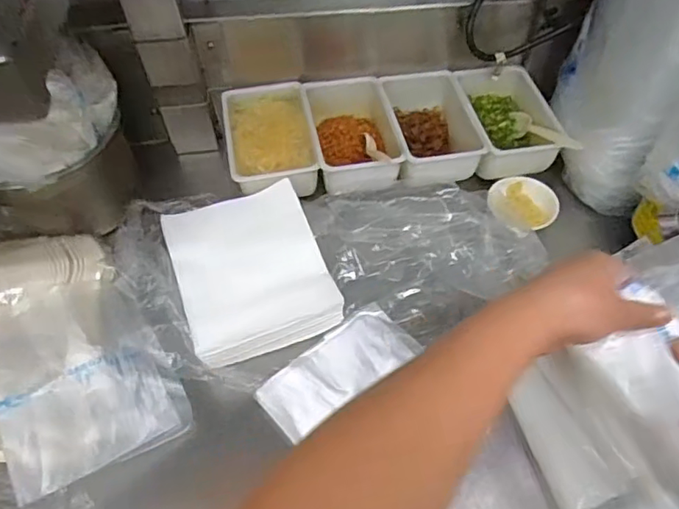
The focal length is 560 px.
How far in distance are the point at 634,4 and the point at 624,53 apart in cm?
4.0

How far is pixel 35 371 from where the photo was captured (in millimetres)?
453

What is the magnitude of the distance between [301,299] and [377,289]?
0.089 meters

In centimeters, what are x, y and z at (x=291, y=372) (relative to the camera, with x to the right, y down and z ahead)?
(-4.1, 10.2, 49.1)

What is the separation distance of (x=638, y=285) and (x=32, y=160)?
1.590 feet

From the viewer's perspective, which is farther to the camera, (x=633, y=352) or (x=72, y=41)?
(x=72, y=41)

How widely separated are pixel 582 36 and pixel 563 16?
0.030 meters

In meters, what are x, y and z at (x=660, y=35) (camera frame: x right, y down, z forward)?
(0.267, -0.182, 0.450)

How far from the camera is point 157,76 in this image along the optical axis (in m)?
0.578

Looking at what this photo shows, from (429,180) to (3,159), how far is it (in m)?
0.382

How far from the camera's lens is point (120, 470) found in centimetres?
44.4

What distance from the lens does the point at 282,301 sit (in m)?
0.502

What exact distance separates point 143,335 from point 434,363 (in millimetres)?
283

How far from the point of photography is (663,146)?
477mm

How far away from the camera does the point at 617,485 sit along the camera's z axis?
42.1cm

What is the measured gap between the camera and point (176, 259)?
52.1 centimetres

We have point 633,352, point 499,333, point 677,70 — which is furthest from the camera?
point 677,70

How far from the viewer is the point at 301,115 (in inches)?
23.60

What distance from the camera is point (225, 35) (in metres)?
0.608

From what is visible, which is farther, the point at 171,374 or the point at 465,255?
the point at 465,255

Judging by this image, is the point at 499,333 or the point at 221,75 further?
the point at 221,75

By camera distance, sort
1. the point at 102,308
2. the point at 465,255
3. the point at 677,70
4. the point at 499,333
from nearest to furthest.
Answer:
the point at 499,333, the point at 677,70, the point at 102,308, the point at 465,255

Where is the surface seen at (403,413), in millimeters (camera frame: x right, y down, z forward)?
(32, 80, 281)
